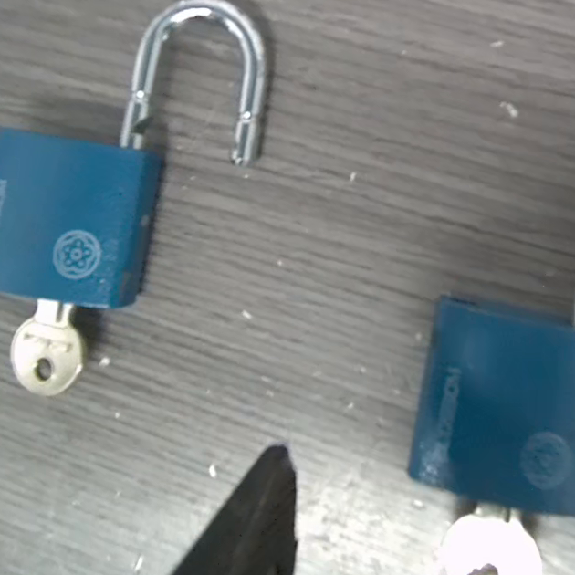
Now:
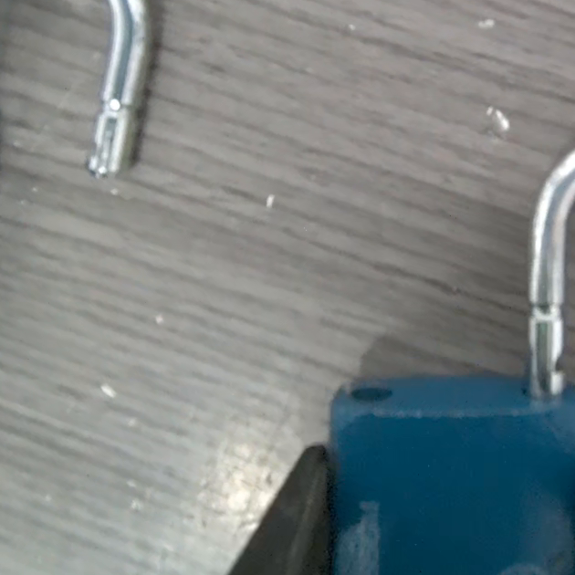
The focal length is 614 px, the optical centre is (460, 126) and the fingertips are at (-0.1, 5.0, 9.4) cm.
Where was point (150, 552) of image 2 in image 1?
[279, 427]
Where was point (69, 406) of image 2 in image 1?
[220, 327]
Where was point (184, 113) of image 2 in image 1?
[292, 120]
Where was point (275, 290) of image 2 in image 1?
[358, 238]
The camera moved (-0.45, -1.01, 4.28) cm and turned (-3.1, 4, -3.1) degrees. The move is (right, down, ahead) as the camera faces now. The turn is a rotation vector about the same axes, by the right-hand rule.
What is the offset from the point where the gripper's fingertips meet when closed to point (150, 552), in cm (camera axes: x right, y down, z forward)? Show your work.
Same point in image 1: (279, 427)
Lens distortion: small
With the camera's turn undone = (279, 427) rotated by (3.1, -4, 3.1) degrees = (221, 382)
Disparity in y = 382 - 552 = -170 px
Pixels from centre = 382 - 126 = 256 px
Depth = (focal length * move down - pixels from centre * move ahead) / disparity = (614 * (-1.01) - 256 * 4.28) / (-170) = (-620.14 - 1095.68) / (-170) = -1715.82 / (-170) = 10.1 cm
Right of the camera ≈ -5.1 cm
Down from the camera ≈ 6.6 cm
Offset = (right, down, depth) - fingertips = (-5.1, 6.6, 10.1) - (-0.1, 5.0, 9.4) = (-5.0, 1.6, 0.7) cm
Would closing now pinch that exact spot? maybe
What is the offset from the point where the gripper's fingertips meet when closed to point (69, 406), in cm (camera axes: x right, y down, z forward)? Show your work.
Same point in image 1: (220, 327)
Lens distortion: small
With the camera's turn undone = (220, 327) rotated by (3.1, -4, 3.1) degrees = (163, 282)
Disparity in y = 282 - 406 = -124 px
Pixels from centre = 282 - 126 = 156 px
Depth = (focal length * move down - pixels from centre * move ahead) / disparity = (614 * (-1.01) - 156 * 4.28) / (-124) = (-620.14 - 667.68) / (-124) = -1287.82 / (-124) = 10.4 cm
Right of the camera ≈ -6.6 cm
Down from the camera ≈ 4.4 cm
Offset = (right, down, depth) - fingertips = (-6.6, 4.4, 10.4) - (-0.1, 5.0, 9.4) = (-6.5, -0.6, 1.0) cm
Would closing now pinch that exact spot? no
